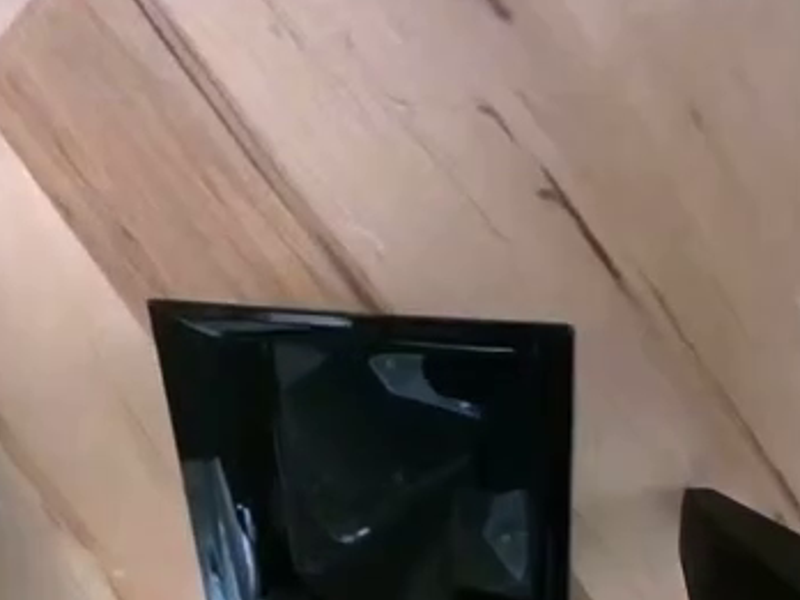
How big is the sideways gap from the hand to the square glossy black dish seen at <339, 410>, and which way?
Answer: left 38 mm
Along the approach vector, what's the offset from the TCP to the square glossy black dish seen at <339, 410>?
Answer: about 14 mm
